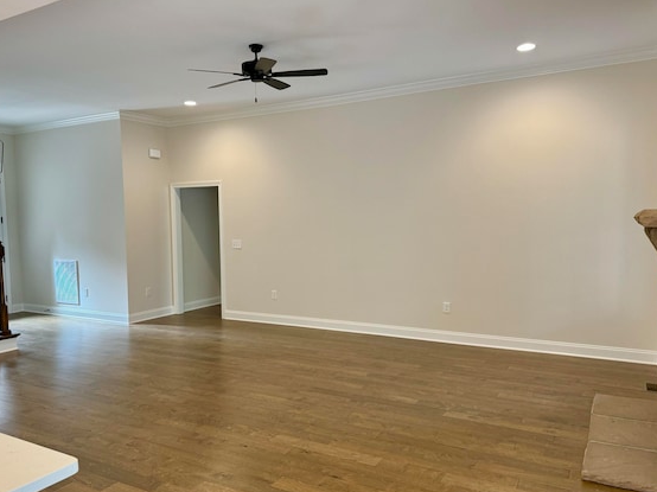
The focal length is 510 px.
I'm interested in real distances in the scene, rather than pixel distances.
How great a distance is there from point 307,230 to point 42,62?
345 centimetres

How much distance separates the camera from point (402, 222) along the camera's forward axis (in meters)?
6.03

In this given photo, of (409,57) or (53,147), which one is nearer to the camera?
(409,57)

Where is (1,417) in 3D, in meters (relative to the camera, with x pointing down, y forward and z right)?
(1.26, 3.64, -2.40)

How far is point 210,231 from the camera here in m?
8.41

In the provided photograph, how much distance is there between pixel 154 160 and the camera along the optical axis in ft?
24.6

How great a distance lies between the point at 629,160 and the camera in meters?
4.95

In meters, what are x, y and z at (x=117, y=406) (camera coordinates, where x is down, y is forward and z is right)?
(1.24, 3.87, -1.63)

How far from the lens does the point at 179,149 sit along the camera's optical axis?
759 centimetres

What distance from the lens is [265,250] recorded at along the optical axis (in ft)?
22.9

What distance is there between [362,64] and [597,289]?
10.5ft

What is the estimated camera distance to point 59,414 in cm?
369

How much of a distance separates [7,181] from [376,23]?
22.5 feet

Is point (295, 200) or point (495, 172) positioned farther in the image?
point (295, 200)

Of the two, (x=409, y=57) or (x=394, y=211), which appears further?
(x=394, y=211)

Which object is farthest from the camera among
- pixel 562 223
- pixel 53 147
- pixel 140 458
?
pixel 53 147

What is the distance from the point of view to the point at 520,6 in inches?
148

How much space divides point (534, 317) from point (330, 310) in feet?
7.95

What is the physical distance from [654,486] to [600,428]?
0.67 metres

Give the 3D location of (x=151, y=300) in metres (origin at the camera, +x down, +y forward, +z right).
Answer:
(0.81, 7.47, -2.64)

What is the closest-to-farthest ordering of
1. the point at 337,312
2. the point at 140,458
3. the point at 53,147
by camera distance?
1. the point at 140,458
2. the point at 337,312
3. the point at 53,147

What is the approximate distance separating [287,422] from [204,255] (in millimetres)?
5204

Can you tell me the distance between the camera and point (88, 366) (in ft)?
16.2
